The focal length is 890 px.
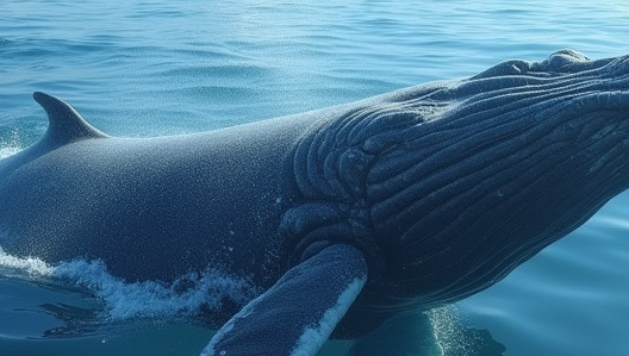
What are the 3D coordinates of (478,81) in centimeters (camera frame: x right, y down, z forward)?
(136, -81, 756)

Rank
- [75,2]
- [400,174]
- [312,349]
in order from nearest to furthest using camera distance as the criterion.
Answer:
[312,349]
[400,174]
[75,2]

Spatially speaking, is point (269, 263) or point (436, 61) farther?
point (436, 61)

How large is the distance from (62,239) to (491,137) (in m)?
5.05

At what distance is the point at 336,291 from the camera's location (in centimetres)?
657

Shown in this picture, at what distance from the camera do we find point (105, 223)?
924 centimetres

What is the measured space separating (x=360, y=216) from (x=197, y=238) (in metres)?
1.84

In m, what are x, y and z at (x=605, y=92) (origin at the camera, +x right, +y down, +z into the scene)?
(2.07, -0.61, 6.51)

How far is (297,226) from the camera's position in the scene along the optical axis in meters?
7.61

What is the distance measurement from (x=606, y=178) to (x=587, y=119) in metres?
0.50

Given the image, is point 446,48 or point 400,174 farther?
point 446,48

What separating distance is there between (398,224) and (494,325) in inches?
105

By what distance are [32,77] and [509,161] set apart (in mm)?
24022

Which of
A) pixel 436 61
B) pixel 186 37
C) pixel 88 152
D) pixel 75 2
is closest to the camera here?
pixel 88 152

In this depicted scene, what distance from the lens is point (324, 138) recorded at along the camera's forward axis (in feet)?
25.6

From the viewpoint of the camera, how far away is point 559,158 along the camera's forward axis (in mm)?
6721

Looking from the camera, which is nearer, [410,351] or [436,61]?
[410,351]

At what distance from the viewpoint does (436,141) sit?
7.20 m

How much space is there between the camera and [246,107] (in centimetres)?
2086

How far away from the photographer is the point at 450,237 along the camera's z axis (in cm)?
720

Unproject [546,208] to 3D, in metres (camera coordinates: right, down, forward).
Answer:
(1.77, 0.24, 6.98)

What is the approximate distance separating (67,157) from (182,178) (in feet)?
7.58

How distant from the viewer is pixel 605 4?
157 ft
